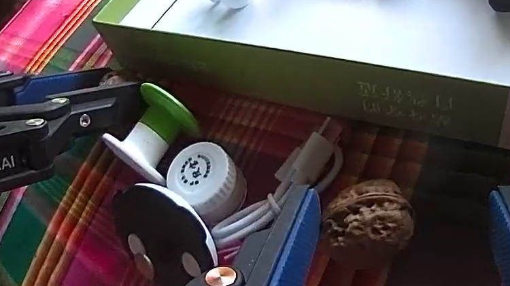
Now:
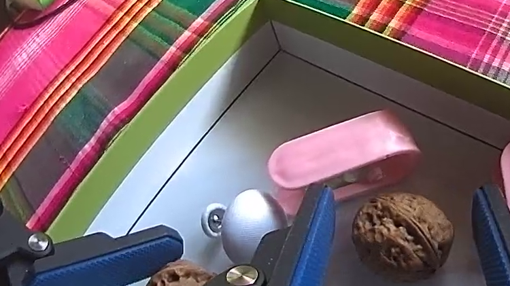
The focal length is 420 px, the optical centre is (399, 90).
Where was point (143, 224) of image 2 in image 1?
[172, 11]
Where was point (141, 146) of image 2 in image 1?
out of view
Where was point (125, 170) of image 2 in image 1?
out of view
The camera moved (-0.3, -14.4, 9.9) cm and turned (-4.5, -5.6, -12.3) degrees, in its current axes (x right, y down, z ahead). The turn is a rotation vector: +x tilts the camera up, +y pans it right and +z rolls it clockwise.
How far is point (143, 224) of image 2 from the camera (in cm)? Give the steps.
In image 1: (172, 11)
Lens distortion: too large to triangulate
Estimated depth ≈ 13.4 cm
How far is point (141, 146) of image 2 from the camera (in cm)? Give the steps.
In image 1: out of view, so can't triangulate
Estimated depth ≈ 12.8 cm
